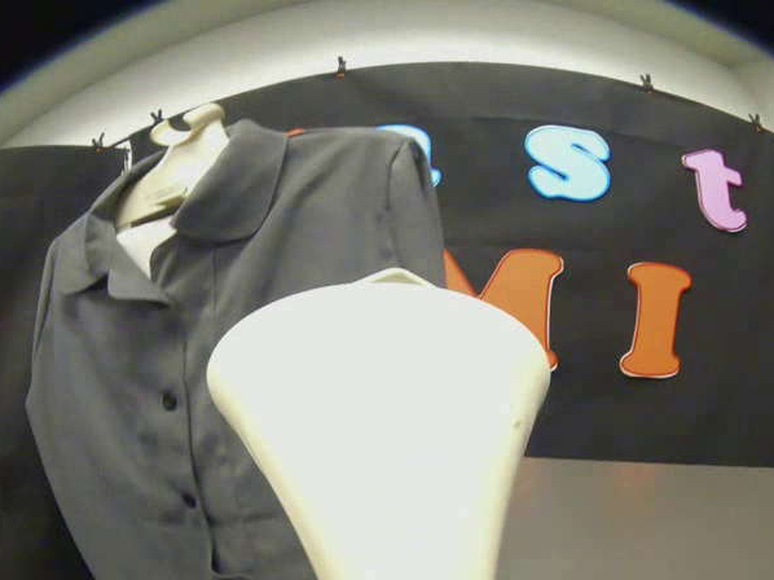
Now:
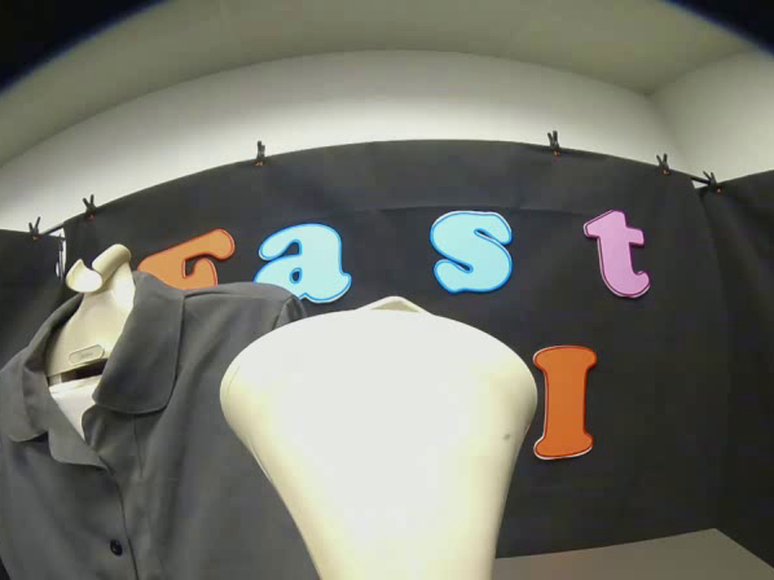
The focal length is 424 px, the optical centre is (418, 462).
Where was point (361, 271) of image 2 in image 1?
[452, 169]
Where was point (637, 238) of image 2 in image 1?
[734, 179]
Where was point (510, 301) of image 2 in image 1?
[607, 212]
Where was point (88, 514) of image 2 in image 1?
[141, 364]
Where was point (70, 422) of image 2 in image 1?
[136, 264]
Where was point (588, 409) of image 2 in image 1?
[678, 332]
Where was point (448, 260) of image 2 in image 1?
[543, 167]
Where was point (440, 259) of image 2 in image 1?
[535, 165]
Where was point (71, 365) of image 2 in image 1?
[146, 210]
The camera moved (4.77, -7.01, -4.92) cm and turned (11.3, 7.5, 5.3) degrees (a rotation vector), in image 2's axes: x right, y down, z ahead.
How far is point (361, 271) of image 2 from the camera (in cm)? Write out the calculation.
In image 1: (452, 169)
Lens distortion: too large to triangulate
Depth by eye ≈ 89.4 cm
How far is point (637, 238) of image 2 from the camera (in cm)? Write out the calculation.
In image 1: (734, 179)
Lens distortion: too large to triangulate
Depth by eye ≈ 94.1 cm
